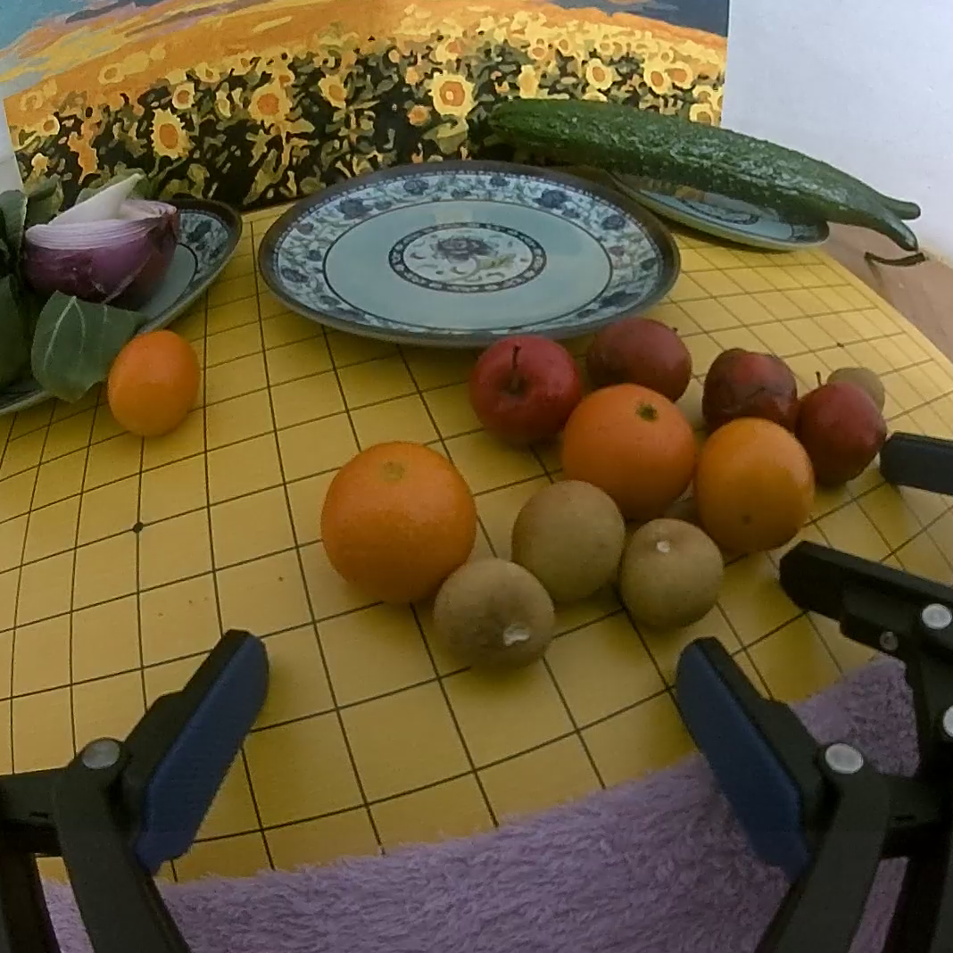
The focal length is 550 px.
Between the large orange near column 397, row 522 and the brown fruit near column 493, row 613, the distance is 2.6 cm.
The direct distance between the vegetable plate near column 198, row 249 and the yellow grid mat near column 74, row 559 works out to 17.5 cm.
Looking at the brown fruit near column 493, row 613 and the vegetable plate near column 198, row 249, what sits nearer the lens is the brown fruit.
